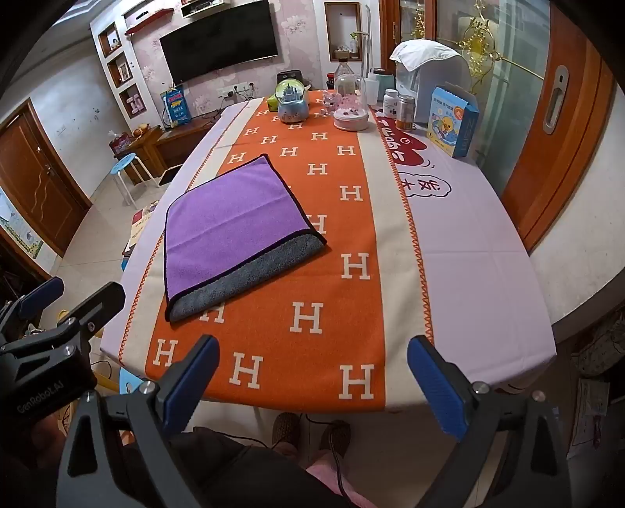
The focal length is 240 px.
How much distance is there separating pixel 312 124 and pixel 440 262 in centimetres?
57.8

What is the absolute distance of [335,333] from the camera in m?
0.316

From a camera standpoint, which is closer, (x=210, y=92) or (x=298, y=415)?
(x=298, y=415)

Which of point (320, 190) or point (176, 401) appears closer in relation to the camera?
point (176, 401)

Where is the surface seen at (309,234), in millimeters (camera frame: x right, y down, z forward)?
(-7, -54, 381)

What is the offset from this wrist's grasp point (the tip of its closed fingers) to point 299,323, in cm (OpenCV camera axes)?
(-2.0, 4.1, 19.9)

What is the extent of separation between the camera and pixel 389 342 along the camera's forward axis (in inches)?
11.82

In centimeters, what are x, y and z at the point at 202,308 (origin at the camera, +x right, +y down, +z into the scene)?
(-17.5, 6.3, 34.7)

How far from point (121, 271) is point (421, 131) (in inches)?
81.75

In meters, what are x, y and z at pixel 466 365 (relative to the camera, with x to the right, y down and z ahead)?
(0.216, 0.137, 0.265)

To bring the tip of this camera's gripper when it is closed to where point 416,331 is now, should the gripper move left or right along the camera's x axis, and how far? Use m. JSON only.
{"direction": "right", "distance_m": 0.142}

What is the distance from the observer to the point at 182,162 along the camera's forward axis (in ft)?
6.919

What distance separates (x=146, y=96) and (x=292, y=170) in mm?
2607

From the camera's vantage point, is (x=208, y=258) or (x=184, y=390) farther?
(x=208, y=258)

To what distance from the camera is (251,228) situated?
43.2cm

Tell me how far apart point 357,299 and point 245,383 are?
198mm

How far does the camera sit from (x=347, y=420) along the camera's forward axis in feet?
2.796

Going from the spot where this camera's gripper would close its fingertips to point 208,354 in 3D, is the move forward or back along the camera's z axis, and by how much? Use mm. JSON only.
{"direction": "back", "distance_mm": 29}

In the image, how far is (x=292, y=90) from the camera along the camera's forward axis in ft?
1.976

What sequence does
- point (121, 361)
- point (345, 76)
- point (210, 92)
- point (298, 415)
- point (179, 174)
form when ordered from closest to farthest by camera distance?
point (121, 361), point (345, 76), point (179, 174), point (298, 415), point (210, 92)

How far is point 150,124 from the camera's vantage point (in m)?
1.860

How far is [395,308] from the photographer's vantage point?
32.5cm

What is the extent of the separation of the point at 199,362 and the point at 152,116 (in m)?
2.984

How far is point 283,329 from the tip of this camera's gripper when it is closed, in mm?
208

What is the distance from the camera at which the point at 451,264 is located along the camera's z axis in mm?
354

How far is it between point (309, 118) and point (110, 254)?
79.61 inches

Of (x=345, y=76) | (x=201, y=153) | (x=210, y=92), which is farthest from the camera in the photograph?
(x=210, y=92)
